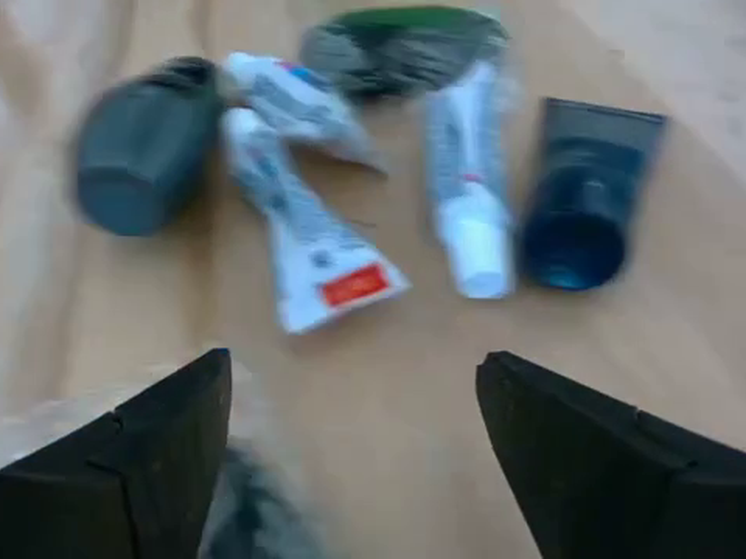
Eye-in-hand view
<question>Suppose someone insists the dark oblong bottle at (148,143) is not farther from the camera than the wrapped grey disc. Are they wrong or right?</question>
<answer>right</answer>
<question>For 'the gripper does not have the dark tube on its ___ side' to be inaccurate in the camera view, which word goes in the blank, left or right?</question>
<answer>right</answer>
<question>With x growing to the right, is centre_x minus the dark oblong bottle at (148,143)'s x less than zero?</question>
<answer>no</answer>
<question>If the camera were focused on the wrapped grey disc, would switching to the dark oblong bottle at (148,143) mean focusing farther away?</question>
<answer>no</answer>
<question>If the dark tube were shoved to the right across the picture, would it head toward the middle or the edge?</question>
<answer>the edge</answer>
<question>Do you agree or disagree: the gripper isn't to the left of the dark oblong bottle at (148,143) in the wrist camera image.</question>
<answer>agree</answer>
